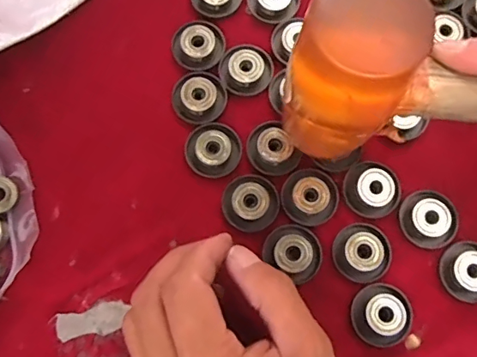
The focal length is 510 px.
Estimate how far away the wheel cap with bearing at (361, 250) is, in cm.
28.7
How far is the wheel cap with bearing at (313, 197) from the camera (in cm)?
29.5
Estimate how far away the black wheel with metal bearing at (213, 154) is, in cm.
30.5
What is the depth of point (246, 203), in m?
0.290
